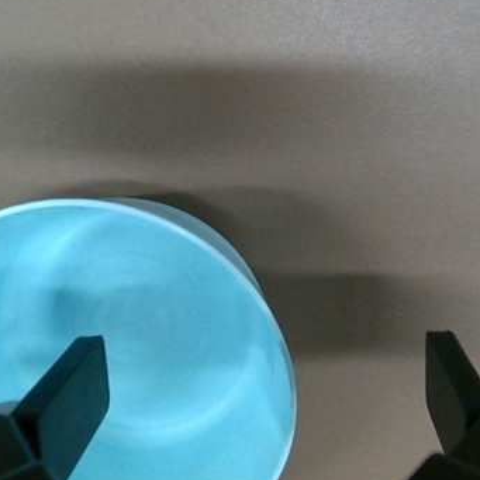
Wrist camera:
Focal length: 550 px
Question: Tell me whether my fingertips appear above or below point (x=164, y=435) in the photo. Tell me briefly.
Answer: In the photo, the fingertips are above point (x=164, y=435).

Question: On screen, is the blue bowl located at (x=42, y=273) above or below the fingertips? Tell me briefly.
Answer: In the 2D image, the blue bowl located at (x=42, y=273) is above the fingertips.

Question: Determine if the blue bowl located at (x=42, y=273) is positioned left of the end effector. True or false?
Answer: true

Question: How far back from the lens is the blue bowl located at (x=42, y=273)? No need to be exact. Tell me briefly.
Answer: Roughly 20 cm from the viewpoint.

